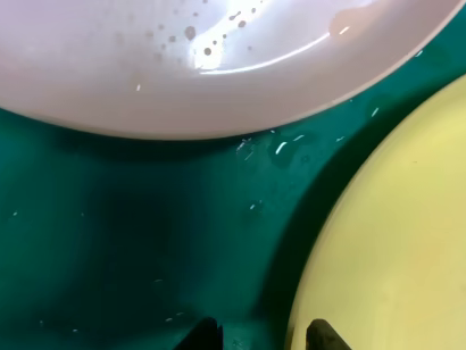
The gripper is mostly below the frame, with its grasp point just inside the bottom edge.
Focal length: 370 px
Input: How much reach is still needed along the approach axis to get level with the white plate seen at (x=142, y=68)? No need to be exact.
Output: 3 centimetres in the pointing direction.
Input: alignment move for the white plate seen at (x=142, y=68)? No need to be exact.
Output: I'd say 3 centimetres left and 6 centimetres up.
